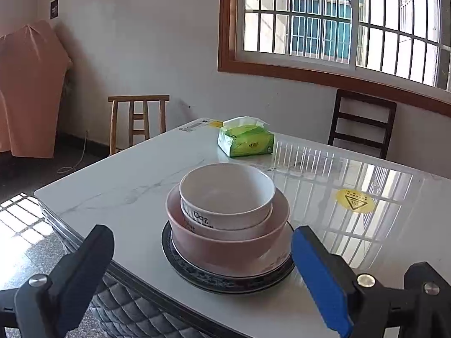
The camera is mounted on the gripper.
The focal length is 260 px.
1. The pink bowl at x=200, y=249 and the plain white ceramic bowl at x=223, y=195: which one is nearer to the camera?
The pink bowl is nearer.
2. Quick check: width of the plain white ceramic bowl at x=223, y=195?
Around 115 mm, I'd say.
